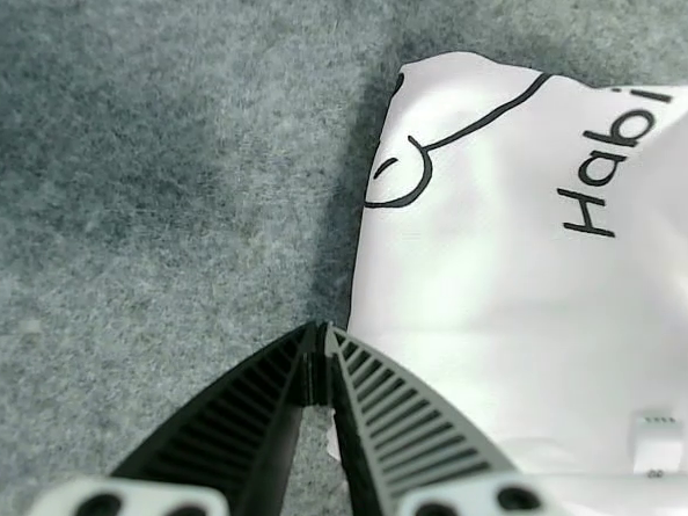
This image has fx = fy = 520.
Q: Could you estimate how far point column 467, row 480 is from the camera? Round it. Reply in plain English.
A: The depth is 3 inches.
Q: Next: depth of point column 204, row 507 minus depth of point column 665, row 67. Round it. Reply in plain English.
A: Approximately -5 inches.
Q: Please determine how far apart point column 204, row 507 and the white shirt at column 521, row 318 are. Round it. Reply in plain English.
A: ~5 inches
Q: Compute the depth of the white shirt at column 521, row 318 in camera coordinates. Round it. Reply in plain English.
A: Estimated at 6 inches.
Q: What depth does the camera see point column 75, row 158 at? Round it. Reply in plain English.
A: Maybe 7 inches.
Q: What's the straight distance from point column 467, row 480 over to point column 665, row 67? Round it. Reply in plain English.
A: Approximately 8 inches.
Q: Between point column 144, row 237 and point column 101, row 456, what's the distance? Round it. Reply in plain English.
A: 3 inches or so.
